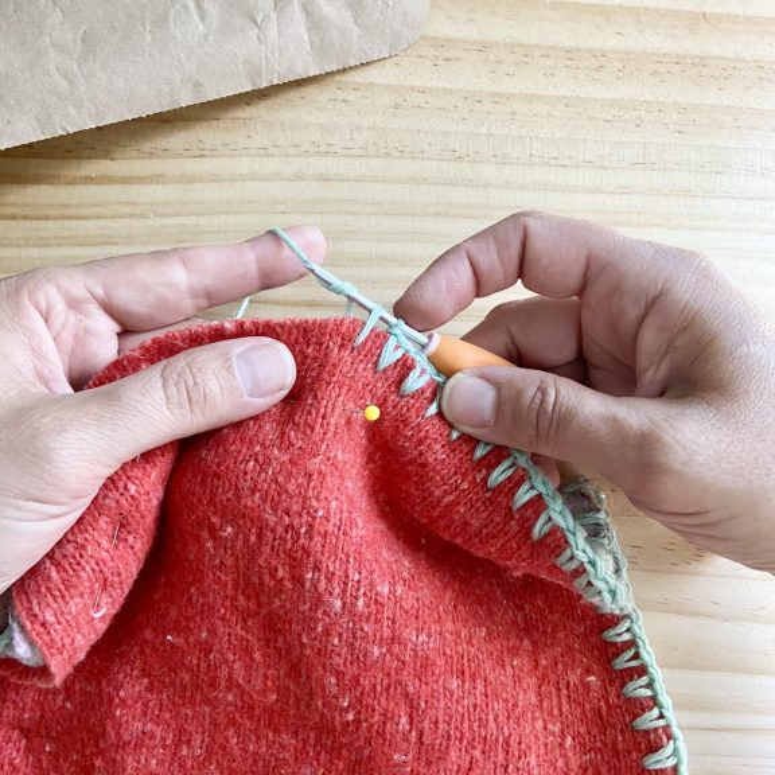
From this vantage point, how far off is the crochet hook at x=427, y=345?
The crochet hook at x=427, y=345 has a depth from the camera of 0.39 m.
